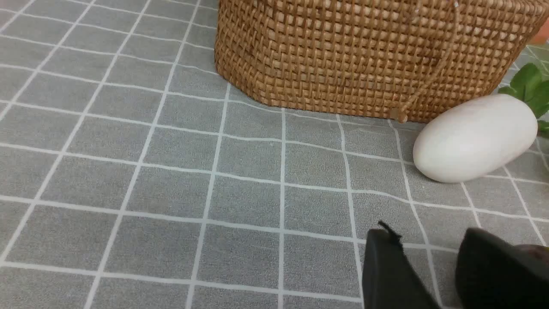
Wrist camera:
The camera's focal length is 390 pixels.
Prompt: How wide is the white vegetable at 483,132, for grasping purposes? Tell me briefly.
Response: Around 5.5 centimeters, I'd say.

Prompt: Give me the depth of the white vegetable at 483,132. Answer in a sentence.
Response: The depth is 28.2 centimeters.

